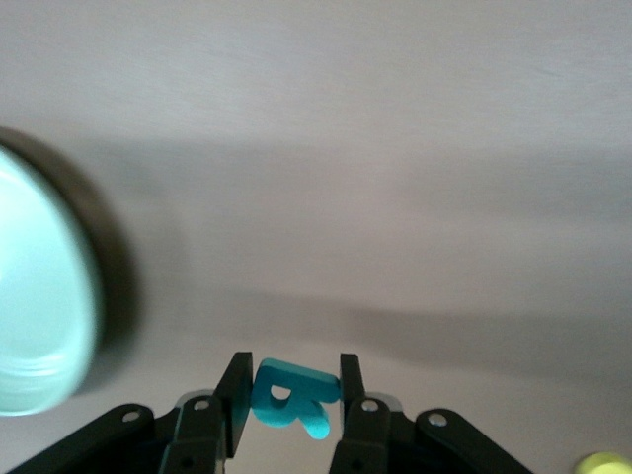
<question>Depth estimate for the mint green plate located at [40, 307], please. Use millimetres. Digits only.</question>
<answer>259</answer>
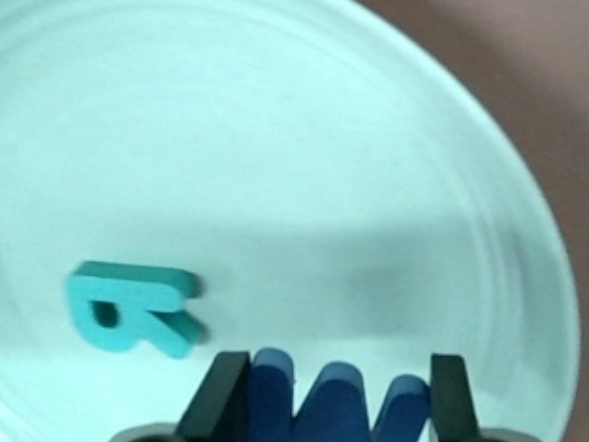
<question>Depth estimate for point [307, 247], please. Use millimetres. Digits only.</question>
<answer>196</answer>
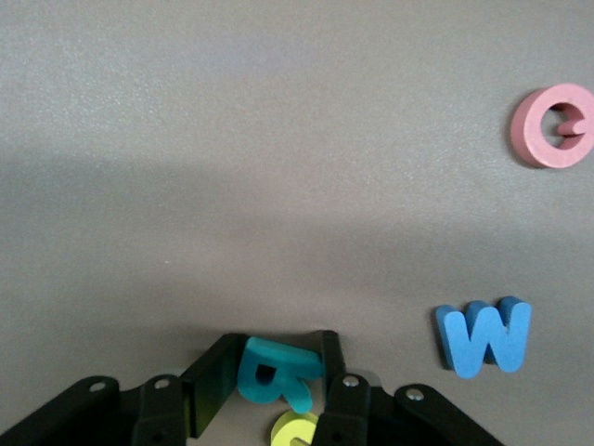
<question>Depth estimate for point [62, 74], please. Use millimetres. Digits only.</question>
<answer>134</answer>
